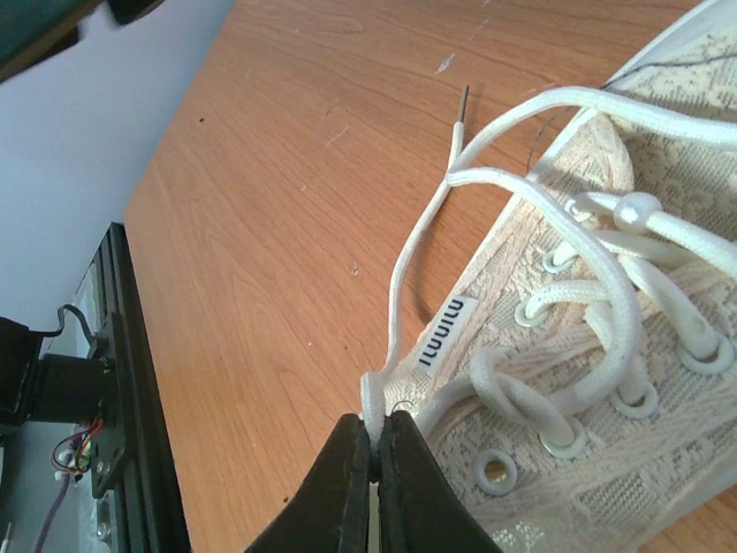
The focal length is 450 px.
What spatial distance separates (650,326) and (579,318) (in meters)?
0.014

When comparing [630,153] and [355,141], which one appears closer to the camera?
[630,153]

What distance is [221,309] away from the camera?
1.118ft

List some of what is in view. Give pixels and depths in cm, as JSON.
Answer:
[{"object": "shoe", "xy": [599, 462], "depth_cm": 9.1}]

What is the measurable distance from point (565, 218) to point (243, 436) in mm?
238

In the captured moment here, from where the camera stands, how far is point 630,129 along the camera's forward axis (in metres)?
0.118

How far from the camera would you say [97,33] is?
1.736 feet

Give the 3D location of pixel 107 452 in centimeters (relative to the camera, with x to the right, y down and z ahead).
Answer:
(-23.1, 15.6, 39.4)

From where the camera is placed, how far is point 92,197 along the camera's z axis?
62.8cm

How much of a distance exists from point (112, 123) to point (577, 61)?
0.595 m

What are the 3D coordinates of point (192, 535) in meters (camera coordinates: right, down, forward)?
(-0.112, 0.164, 0.283)

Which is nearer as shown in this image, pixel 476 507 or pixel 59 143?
pixel 476 507

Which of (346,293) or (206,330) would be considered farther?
(206,330)

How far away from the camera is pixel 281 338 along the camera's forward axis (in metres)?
0.277

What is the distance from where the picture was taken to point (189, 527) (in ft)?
0.945

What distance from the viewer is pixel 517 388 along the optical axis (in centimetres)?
9.6

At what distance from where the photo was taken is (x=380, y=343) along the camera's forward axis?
21.9 centimetres

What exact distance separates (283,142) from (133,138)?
37.5 centimetres
